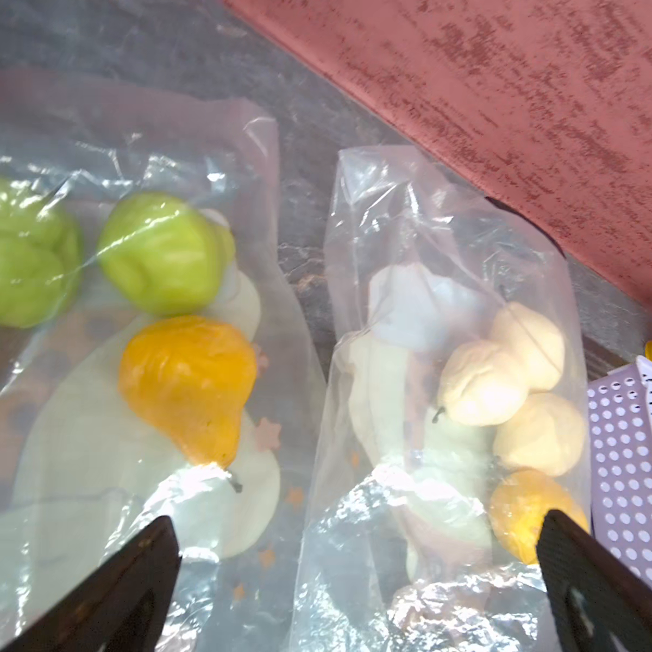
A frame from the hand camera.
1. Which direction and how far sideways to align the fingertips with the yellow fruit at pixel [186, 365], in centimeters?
9.3 cm left
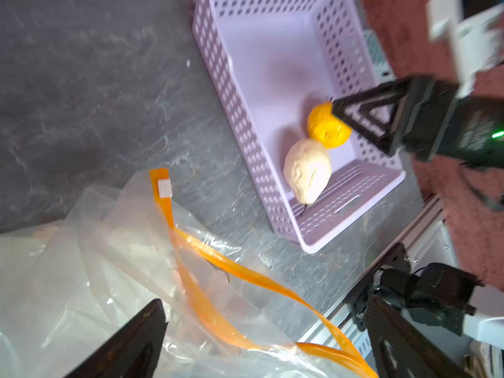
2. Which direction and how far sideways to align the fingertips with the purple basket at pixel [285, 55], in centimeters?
3.5 cm right
